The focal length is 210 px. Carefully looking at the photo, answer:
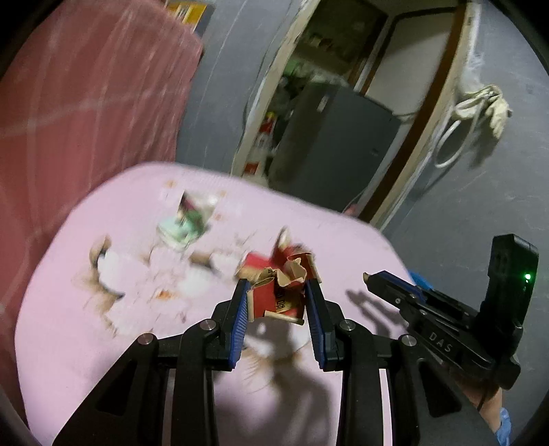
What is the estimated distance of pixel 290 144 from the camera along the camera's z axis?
129.3cm

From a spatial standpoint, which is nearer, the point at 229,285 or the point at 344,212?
the point at 229,285

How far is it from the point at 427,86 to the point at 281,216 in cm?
134.8

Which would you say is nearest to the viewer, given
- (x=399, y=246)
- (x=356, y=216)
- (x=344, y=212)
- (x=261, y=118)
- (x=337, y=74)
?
(x=261, y=118)

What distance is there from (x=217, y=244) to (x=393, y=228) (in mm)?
1012

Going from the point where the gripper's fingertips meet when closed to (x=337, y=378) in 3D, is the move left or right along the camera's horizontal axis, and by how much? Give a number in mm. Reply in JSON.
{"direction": "right", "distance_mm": 43}

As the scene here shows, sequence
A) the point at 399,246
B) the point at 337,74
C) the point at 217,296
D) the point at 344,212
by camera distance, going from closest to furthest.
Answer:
1. the point at 217,296
2. the point at 399,246
3. the point at 344,212
4. the point at 337,74

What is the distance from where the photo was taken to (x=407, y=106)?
96.6 cm

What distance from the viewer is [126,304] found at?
10.5cm

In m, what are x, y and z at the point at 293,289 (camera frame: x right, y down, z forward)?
(0.010, 0.032, 0.113)

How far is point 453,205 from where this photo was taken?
65.6cm

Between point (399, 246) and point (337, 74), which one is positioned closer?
point (399, 246)

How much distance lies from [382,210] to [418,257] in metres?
0.286

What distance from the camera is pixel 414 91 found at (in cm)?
89.5

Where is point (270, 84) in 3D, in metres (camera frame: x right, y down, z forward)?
(-0.016, -0.449, 0.530)

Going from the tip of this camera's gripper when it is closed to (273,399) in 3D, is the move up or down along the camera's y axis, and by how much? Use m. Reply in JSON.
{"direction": "down", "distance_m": 0.063}

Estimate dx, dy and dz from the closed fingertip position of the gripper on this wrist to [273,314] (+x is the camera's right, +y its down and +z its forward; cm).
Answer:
(-0.1, 1.0, -2.2)

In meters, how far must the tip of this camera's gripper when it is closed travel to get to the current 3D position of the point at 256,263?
0.036

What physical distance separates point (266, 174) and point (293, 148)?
466 millimetres

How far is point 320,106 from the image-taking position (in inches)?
38.42

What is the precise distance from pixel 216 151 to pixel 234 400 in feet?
2.217

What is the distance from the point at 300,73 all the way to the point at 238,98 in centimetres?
127.4

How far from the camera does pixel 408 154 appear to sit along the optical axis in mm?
789

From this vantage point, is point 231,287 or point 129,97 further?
point 129,97

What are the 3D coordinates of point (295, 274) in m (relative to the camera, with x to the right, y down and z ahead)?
(0.011, 0.025, 0.118)

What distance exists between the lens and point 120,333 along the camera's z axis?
0.088m

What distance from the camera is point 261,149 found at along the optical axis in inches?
59.95
